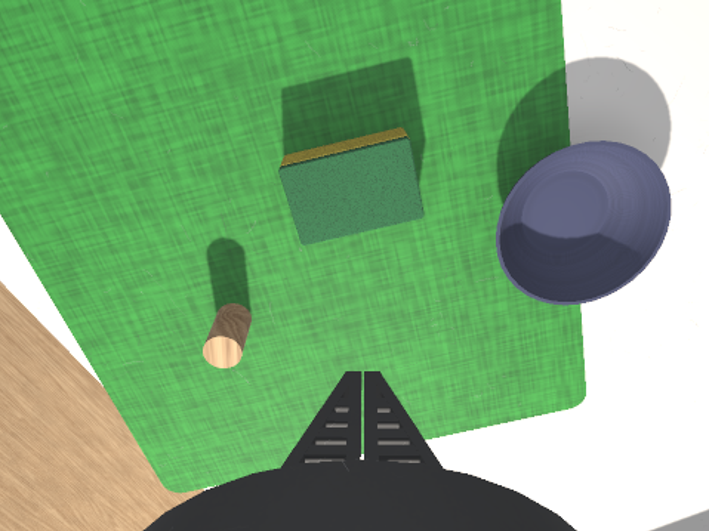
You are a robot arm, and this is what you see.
### So is the bowl at (583, 222) further from the camera than 710mm, would you say?
No

### Which one is closer to the lens, point (110, 2) or point (696, 246), in this image?
Point (110, 2)

### Find the real distance, not the image one, between the bowl at (583, 222) and point (367, 96). (Unit: millimeters)
204mm

### does the camera sit more than 200mm from the cylinder at (227, 336)
Yes

